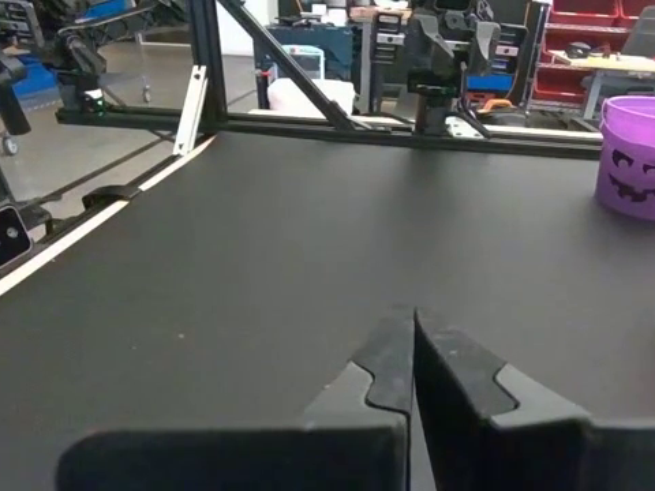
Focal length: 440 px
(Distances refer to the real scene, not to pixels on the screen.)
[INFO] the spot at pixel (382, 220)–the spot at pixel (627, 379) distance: 27.2 cm
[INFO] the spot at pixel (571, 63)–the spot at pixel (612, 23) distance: 78.7 cm
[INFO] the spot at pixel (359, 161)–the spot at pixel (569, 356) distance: 42.2 cm
